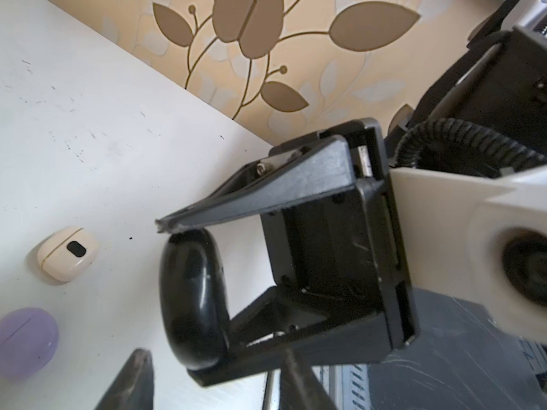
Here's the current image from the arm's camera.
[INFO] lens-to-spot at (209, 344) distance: 10.6 cm.
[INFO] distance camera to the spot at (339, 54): 63.2 cm.
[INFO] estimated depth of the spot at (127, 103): 49.0 cm.
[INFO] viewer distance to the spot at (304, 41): 62.5 cm.
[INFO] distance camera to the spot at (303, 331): 12.8 cm.
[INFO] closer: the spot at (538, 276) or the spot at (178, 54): The spot at (538, 276).
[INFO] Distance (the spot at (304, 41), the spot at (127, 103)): 36.8 cm.
